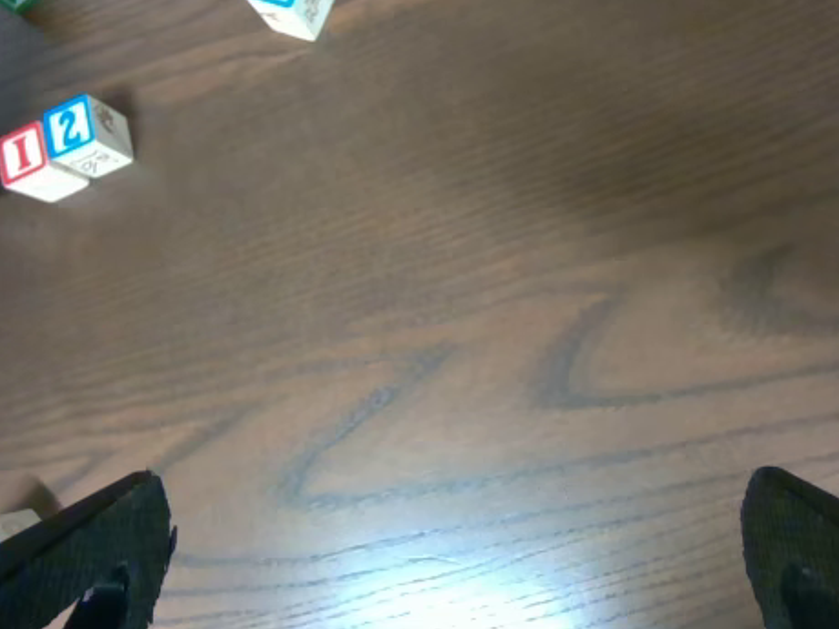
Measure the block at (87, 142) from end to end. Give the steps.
Physical span ≈ 4.4 cm
Endpoints: (79, 97), (95, 178)
Span in the image = √((95 - 79)² + (178 - 97)²) = 83 px
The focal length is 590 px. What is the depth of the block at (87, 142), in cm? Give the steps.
Distance from the camera = focal length × physical span / span in the image = 590 × 4.4 / 83 = 31.3 cm
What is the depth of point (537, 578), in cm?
26.1
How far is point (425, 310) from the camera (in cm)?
28.9
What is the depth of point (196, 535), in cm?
29.8
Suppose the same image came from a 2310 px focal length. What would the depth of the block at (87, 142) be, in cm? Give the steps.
Distance from the camera = focal length × physical span / span in the image = 2310 × 4.4 / 83 = 122.5 cm
